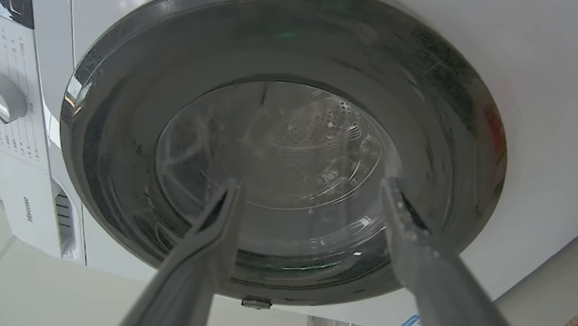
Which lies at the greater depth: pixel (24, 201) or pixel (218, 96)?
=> pixel (24, 201)
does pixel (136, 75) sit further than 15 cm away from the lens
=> Yes.
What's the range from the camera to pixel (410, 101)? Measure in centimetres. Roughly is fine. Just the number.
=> 31
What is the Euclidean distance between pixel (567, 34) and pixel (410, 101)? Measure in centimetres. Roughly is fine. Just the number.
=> 17
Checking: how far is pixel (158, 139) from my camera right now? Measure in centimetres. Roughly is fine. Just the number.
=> 39
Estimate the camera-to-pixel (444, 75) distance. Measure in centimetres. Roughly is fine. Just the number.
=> 28
